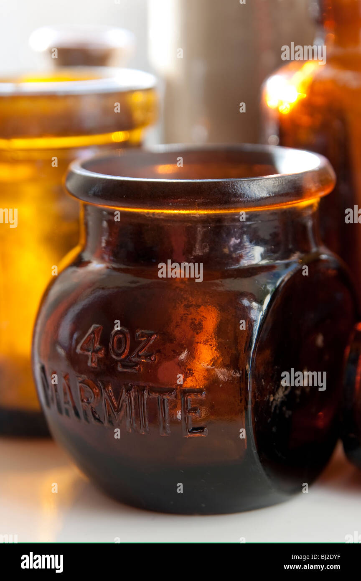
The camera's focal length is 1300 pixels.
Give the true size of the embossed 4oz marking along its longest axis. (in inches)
0.6 inches

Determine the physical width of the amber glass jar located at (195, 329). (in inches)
2.5 inches

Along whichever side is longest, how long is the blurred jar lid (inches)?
1.4 inches

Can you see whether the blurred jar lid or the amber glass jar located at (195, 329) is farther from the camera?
The blurred jar lid

